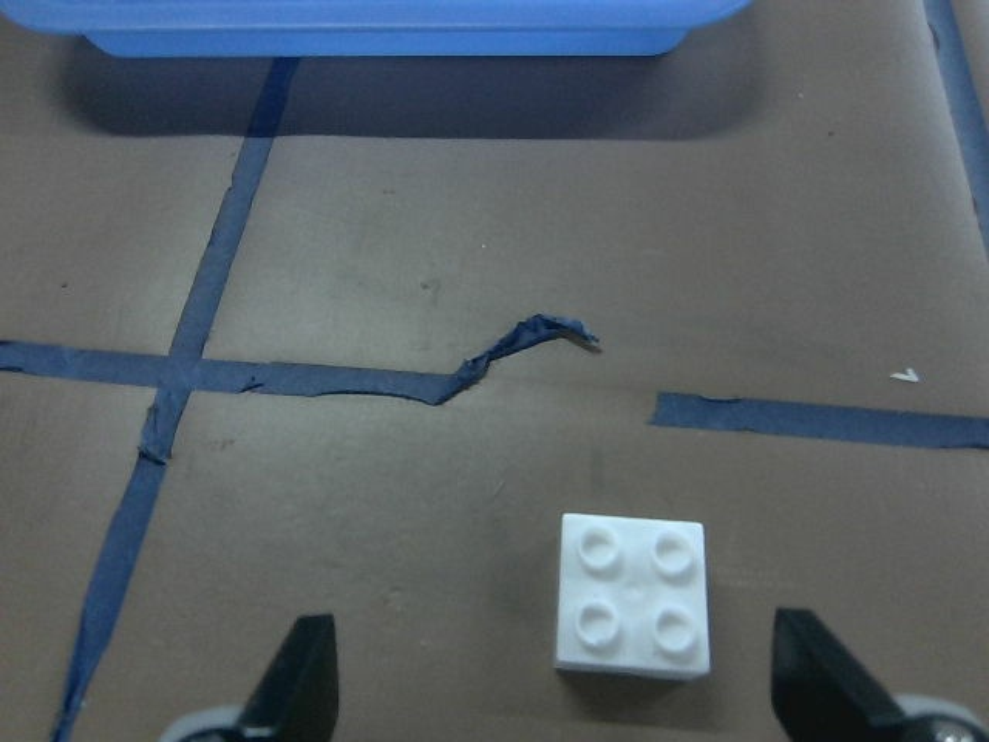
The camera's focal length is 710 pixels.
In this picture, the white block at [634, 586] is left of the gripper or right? Hmm, right.
